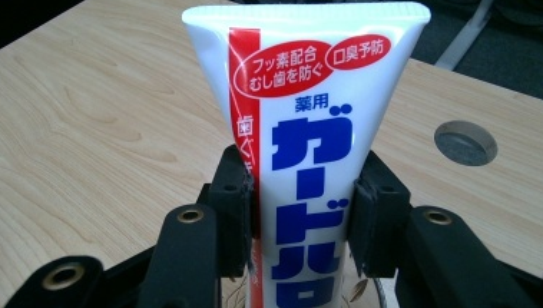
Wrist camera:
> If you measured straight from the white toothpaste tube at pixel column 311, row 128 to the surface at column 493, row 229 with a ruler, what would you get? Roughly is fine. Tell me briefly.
About 218 millimetres, straight-line.
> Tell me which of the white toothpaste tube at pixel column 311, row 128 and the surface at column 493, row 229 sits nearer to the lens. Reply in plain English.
The white toothpaste tube at pixel column 311, row 128, by the look of it.
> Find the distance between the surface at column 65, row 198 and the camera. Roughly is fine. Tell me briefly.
Maybe 270 millimetres.
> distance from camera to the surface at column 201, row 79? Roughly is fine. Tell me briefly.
It's roughly 344 millimetres from the lens.
